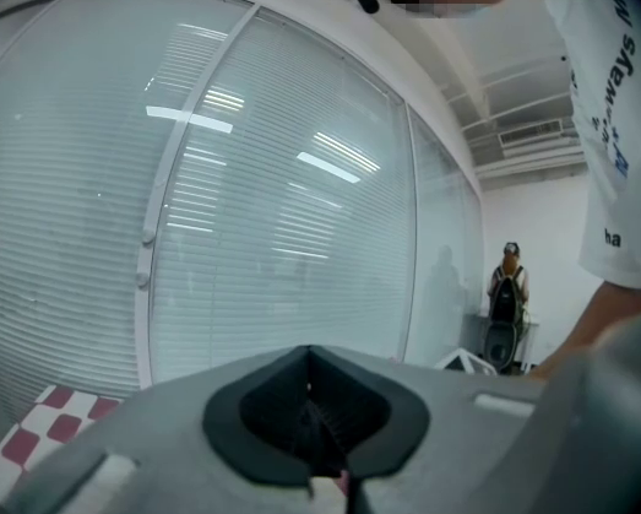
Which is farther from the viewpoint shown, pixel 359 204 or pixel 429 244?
pixel 429 244

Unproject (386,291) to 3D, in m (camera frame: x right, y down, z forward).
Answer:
(0.308, 0.158, 0.838)

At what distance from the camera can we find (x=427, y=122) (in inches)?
55.56

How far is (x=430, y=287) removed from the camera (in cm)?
113.3

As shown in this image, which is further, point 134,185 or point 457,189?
point 457,189

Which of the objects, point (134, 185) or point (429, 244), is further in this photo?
point (429, 244)

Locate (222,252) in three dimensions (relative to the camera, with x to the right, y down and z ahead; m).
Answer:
(-0.258, -0.013, 0.446)

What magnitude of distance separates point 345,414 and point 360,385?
0.82 inches

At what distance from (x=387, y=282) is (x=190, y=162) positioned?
2.896 ft

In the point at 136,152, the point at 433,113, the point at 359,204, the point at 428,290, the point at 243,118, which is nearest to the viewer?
the point at 136,152

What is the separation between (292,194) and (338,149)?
1.051 ft

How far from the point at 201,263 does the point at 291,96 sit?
68.8cm

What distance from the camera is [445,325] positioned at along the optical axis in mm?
1333

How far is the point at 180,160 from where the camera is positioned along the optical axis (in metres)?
0.38

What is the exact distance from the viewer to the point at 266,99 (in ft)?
1.69

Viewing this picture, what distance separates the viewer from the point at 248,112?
18.88 inches

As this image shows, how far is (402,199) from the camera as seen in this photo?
0.96m

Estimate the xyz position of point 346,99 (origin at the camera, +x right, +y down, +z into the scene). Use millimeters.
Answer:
(148, -776, 760)

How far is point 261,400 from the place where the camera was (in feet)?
0.20

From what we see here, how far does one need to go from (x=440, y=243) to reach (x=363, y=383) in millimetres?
1491

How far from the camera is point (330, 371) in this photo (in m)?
0.08

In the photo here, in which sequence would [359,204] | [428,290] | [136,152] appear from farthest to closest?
1. [428,290]
2. [359,204]
3. [136,152]

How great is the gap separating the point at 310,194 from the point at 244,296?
0.39 metres
